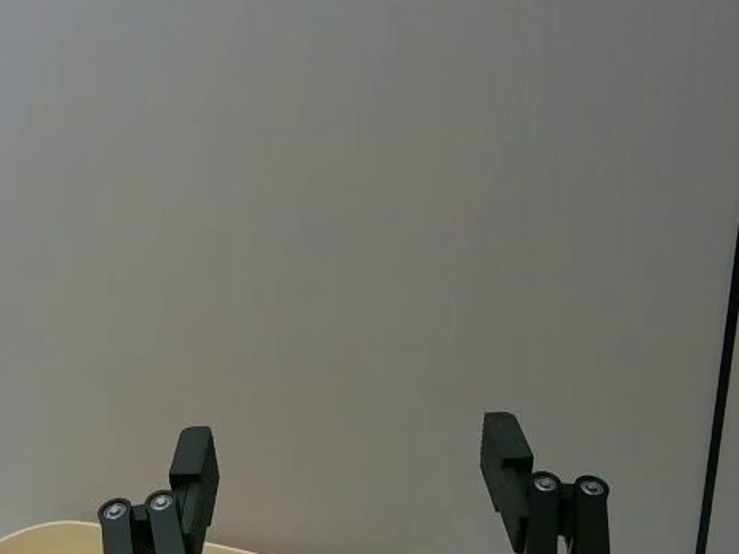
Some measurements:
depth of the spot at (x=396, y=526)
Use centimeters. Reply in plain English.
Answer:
Looking through the camera, the spot at (x=396, y=526) is about 36.4 centimeters away.
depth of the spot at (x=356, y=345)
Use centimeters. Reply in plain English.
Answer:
Looking through the camera, the spot at (x=356, y=345) is about 33.8 centimeters away.
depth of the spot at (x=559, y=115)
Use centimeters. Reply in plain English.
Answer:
Looking through the camera, the spot at (x=559, y=115) is about 28.1 centimeters away.
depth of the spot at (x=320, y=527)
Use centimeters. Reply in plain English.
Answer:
Looking through the camera, the spot at (x=320, y=527) is about 38.0 centimeters away.
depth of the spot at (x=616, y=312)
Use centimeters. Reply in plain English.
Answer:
Looking through the camera, the spot at (x=616, y=312) is about 29.7 centimeters away.
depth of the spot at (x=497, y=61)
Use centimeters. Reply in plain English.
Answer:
Looking through the camera, the spot at (x=497, y=61) is about 28.1 centimeters away.
